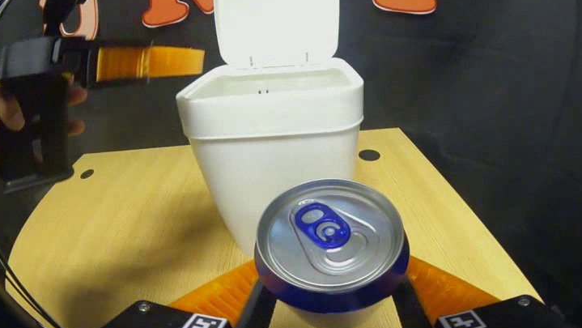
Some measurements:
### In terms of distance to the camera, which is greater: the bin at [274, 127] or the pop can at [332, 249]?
The bin.

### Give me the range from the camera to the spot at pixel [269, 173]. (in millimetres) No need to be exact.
About 300 millimetres.

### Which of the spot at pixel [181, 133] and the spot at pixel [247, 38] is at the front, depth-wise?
The spot at pixel [247, 38].

